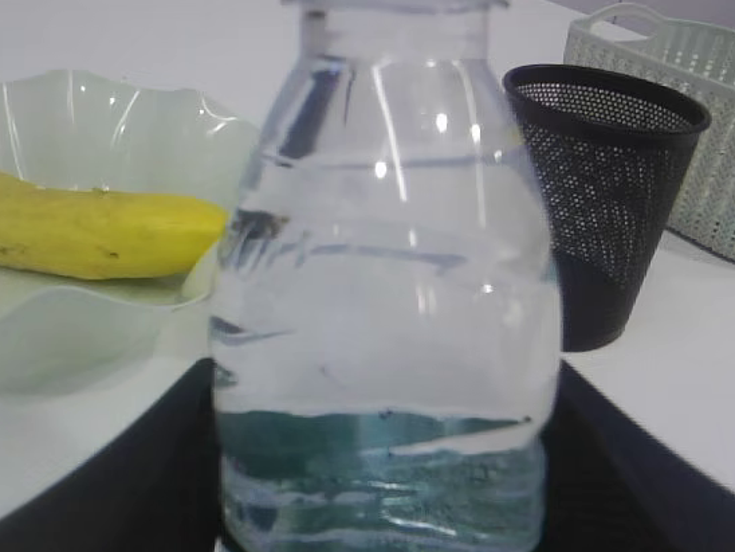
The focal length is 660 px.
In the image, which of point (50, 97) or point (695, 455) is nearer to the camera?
point (695, 455)

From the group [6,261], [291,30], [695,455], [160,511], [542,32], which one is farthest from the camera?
[542,32]

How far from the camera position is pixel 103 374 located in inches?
9.82

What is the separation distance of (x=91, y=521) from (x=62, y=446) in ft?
0.548

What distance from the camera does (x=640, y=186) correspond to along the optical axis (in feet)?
0.814

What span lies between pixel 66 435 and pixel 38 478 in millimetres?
17

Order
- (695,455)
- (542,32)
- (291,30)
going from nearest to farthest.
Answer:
(695,455)
(291,30)
(542,32)

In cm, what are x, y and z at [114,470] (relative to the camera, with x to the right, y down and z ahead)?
(-3.2, 2.4, 8.5)

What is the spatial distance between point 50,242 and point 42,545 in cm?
23.1

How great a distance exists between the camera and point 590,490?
0.095 metres

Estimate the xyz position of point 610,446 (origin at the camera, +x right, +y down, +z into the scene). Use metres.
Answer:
(0.033, 0.023, 0.091)

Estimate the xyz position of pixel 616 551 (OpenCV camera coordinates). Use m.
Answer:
(0.032, 0.035, 0.086)

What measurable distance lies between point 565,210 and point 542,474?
6.52 inches

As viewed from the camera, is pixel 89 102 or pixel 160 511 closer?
pixel 160 511

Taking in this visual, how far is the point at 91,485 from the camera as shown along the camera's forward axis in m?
0.081

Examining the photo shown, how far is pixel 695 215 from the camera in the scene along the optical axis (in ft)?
1.260

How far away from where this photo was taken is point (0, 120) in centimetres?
33.5

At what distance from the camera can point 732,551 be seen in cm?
6.8

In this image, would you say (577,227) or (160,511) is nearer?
(160,511)

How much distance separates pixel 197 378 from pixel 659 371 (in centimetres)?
23.5

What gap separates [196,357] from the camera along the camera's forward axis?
26.2 cm

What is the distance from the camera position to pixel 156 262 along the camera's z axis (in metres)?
0.273

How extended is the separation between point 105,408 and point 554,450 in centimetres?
17.9
